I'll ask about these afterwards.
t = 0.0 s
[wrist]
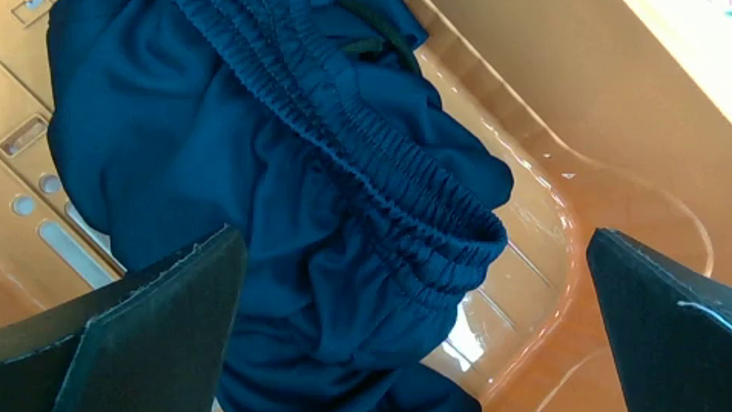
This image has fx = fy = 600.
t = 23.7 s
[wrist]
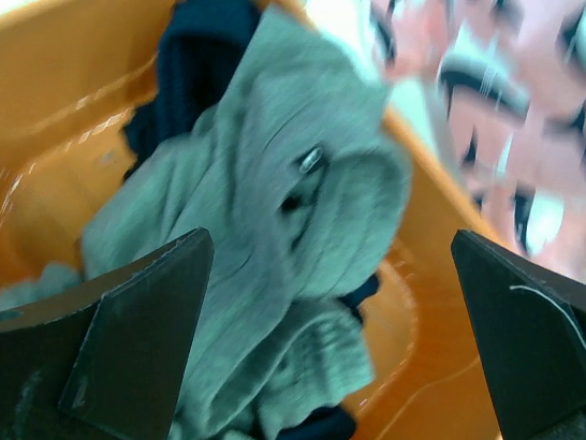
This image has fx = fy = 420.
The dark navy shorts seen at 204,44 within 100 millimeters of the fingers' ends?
Nope.
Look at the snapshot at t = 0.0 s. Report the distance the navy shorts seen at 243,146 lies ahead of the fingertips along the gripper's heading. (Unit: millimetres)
86 millimeters.
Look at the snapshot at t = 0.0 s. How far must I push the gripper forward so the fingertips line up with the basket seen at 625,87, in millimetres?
106 millimeters.
